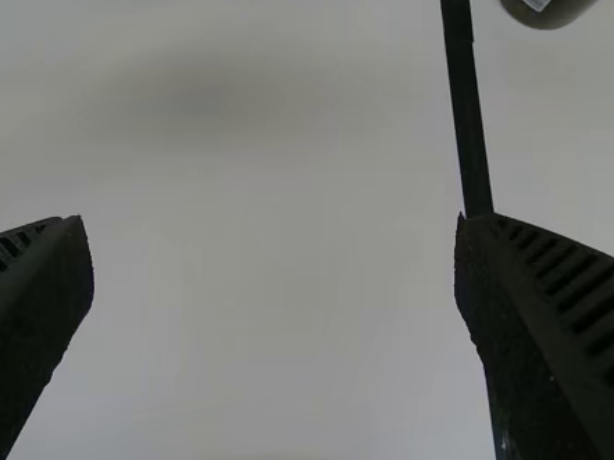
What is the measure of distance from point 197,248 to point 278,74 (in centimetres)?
12.2

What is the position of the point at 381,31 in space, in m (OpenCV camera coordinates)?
(0.049, -0.131, 0.352)

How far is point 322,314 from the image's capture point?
327mm

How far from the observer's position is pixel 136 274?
332 millimetres

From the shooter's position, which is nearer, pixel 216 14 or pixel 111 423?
pixel 111 423

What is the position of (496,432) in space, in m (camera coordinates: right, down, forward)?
(0.108, 0.115, 0.316)

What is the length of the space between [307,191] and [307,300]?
67mm

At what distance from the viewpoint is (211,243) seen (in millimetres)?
334

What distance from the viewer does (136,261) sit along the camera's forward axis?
0.333 metres

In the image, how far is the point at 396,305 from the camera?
12.90 inches

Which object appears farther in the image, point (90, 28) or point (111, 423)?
point (90, 28)

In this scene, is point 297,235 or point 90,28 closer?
point 297,235

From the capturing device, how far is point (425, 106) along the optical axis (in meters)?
0.345

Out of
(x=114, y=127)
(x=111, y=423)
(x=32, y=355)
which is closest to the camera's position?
(x=32, y=355)

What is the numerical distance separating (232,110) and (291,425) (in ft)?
0.636

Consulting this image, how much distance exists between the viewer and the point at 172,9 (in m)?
0.357

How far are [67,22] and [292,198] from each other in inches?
7.62

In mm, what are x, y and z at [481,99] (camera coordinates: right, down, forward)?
(112, -84, 345)

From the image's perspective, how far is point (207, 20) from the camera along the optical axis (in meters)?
0.355

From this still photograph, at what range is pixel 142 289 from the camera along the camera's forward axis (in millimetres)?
331

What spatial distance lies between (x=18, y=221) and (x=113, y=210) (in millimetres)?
60

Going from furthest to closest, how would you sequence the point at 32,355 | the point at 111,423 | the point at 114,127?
1. the point at 114,127
2. the point at 111,423
3. the point at 32,355

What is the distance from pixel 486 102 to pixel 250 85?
15.2 cm
